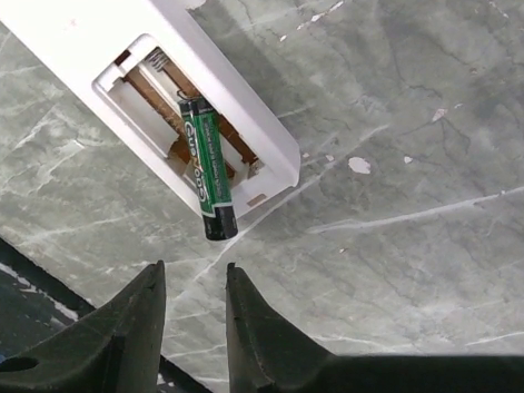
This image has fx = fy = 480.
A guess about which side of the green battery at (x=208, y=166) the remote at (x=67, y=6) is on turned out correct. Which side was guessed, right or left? left
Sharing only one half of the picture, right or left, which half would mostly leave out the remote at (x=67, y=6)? right
